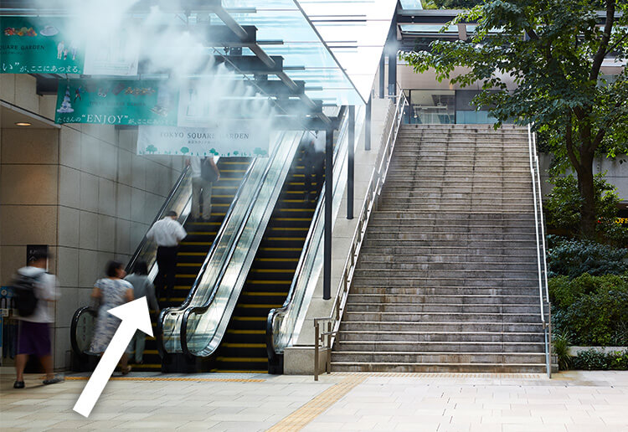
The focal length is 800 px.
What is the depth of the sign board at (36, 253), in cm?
1125.8
